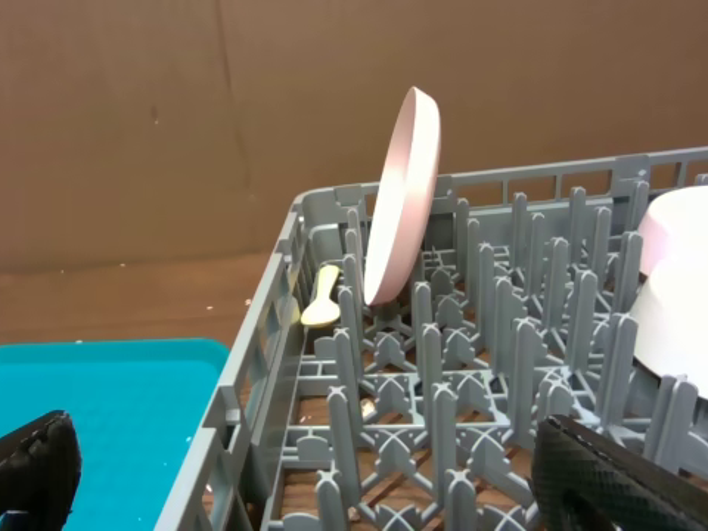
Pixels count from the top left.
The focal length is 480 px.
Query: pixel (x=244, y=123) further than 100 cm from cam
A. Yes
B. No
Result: B
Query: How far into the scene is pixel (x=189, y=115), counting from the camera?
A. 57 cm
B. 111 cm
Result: A
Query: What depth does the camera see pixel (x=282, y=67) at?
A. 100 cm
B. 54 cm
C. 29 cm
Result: B
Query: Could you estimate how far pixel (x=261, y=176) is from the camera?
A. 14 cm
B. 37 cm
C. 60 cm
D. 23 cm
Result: C
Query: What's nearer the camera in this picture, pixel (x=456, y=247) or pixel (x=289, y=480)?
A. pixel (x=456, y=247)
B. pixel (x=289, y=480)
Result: B
